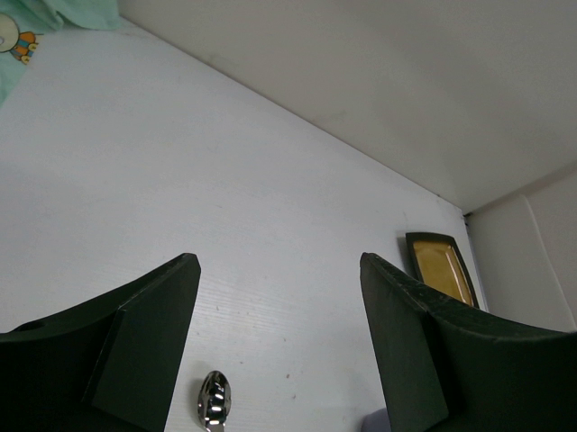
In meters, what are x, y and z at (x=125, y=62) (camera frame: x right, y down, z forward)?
(-0.244, -0.235, 0.516)

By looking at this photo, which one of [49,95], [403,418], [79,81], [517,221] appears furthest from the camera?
[517,221]

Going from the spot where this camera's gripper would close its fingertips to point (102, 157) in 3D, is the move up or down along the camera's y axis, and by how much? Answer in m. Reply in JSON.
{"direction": "up", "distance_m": 0.096}

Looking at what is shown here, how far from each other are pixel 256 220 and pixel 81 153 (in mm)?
245

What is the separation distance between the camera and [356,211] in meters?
0.69

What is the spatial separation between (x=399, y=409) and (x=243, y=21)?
0.59m

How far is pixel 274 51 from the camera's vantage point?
23.34 inches

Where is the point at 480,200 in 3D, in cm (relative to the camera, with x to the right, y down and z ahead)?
(51.4, -5.6, 94.7)

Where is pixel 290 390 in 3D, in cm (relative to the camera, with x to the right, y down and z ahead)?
(0.0, 22.1, 45.8)

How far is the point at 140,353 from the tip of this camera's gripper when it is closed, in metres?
0.07

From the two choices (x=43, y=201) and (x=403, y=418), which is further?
(x=43, y=201)

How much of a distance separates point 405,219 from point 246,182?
15.82 inches

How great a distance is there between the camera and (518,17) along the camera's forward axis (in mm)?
527

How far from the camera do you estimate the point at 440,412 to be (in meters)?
0.07

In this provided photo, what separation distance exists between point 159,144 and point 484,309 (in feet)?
2.69

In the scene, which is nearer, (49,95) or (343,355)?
(49,95)

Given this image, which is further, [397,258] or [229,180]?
[397,258]

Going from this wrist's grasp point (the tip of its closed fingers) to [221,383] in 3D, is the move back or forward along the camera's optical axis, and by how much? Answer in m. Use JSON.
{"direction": "forward", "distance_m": 0.235}

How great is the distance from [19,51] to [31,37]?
31mm

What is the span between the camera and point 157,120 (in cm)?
50.7

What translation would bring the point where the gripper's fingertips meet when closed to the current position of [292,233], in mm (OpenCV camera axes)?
(8, 4, 421)

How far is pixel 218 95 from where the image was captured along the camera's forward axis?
0.60 meters

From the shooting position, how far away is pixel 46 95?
427 mm

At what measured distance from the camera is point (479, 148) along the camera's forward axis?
77.8 centimetres

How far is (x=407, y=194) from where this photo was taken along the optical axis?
84.0 centimetres

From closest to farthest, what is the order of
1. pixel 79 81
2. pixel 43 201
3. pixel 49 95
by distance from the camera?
pixel 43 201, pixel 49 95, pixel 79 81

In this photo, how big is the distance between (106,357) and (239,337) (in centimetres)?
38.9
